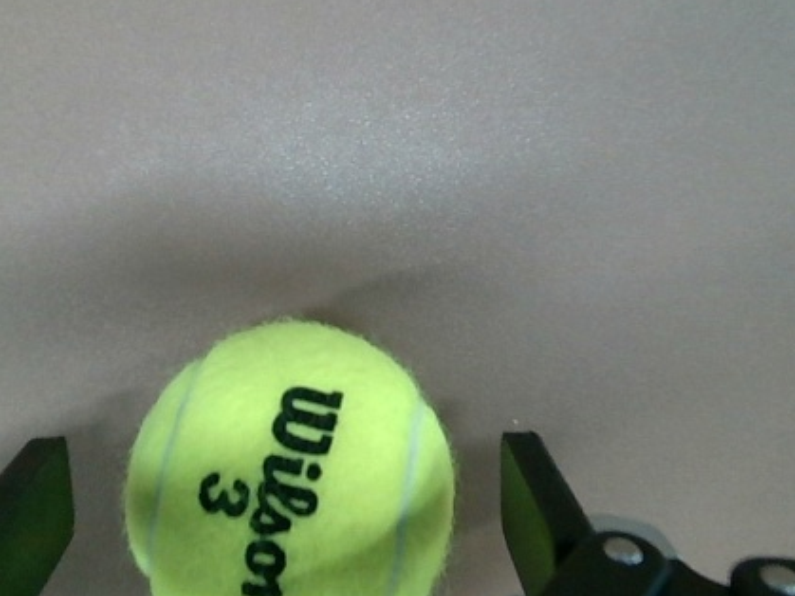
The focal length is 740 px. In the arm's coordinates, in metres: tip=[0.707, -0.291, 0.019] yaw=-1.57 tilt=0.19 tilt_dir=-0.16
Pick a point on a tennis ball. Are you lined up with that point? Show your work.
Tennis ball: pixel (291, 475)
Going straight down, the gripper lands at: (287, 460)
Offset right in the image ~ 0.001 m
Offset up in the image ~ 0.006 m (as if seen from straight overhead; perspective puts the point's pixel below the landing spot)
Image right, in the arm's axes = (cos(yaw), sin(yaw)) = (cos(-1.57), sin(-1.57)) = (0.001, -1.000)
Image up, in the arm's axes = (-sin(yaw), cos(yaw)) = (1.000, 0.001)
Move = offset right * image right + offset up * image up = 0.001 * (0.001, -1.000) + 0.006 * (1.000, 0.001) = (0.006, -0.001) m
Goal = tip + move = (0.707, -0.291) + (0.006, -0.001) = (0.713, -0.292) m
Distance to move = sqrt(0.006**2 + (-0.001)**2) = 0.006 m
Lined up (within 0.02 m)? 0.006 < 0.02, so yes
